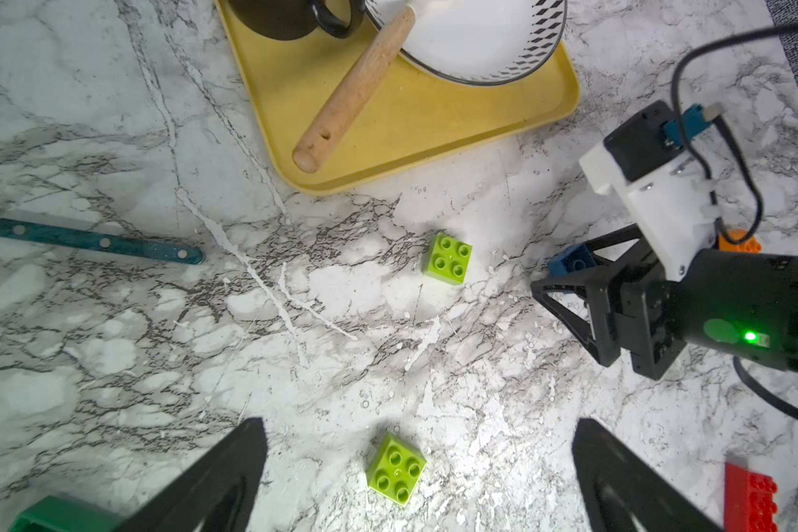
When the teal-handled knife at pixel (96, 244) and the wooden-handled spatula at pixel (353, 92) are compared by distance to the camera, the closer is the wooden-handled spatula.
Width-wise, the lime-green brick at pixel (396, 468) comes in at 3.3 centimeters.
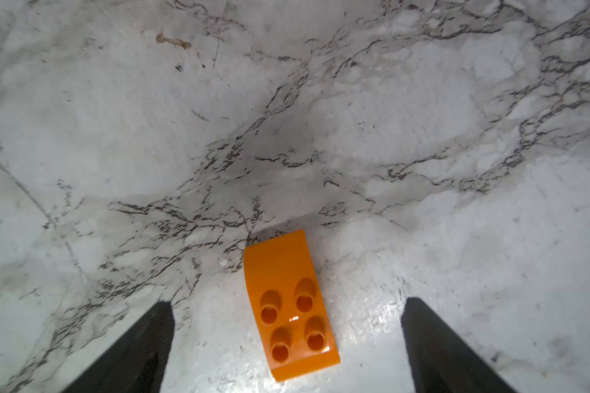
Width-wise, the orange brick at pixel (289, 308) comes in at 3.1 centimeters.
